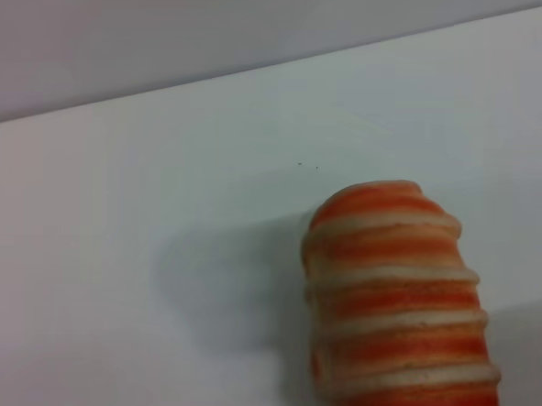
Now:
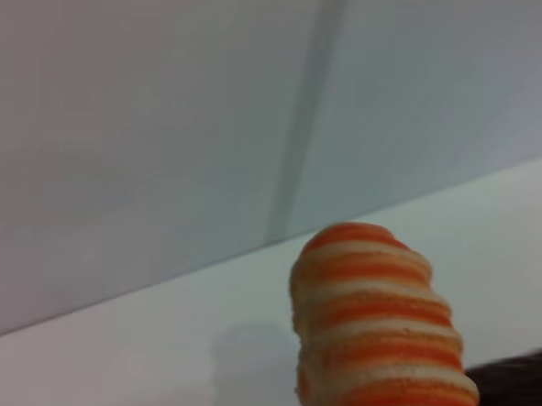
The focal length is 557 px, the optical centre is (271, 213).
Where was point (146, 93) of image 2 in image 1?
out of view
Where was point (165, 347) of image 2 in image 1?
[372, 130]
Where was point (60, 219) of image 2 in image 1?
out of view
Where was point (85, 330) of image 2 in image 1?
[262, 93]
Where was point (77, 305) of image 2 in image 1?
[252, 57]
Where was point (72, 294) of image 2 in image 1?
[249, 37]
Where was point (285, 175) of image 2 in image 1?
out of view
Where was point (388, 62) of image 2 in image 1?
out of view
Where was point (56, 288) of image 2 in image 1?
[229, 21]
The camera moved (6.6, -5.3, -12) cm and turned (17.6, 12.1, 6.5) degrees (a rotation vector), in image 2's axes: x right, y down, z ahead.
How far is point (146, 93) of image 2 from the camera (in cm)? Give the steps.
Match in image 1: out of view, so can't triangulate
Depth ≈ 30.3 cm
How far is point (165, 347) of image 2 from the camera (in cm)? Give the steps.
Match in image 1: (372, 130)
Lens distortion: small
Without the rotation = (372, 130) rotated by (-17.6, -12.1, -6.5) degrees = (252, 299)
Parallax in x = 252 - 165 = 87 px
Pixels from centre = 252 - 271 = -19 px
Depth = (focal length × move right - pixels from centre × move ahead) / parallax = (557 × 6.6 - (-19) × (-12)) / 87 = (3676.2 - 228) / 87 = 3448.2 / 87 = 39.6 cm
